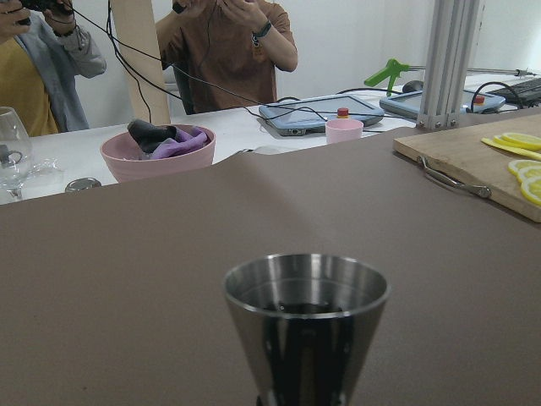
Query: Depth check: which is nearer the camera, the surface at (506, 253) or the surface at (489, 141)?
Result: The surface at (506, 253)
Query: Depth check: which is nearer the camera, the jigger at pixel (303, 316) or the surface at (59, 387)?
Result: The jigger at pixel (303, 316)
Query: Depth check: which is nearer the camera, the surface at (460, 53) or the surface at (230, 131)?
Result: The surface at (460, 53)
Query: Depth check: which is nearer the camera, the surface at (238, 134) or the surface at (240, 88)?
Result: The surface at (238, 134)
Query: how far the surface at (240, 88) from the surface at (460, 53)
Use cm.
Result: About 92.6 centimetres
